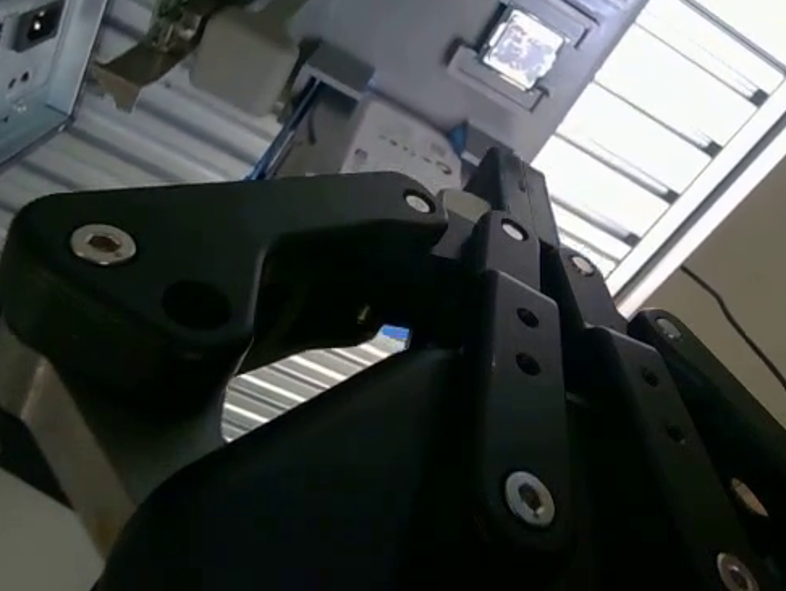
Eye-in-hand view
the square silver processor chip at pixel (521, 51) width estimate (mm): 36
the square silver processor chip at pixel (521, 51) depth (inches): 13
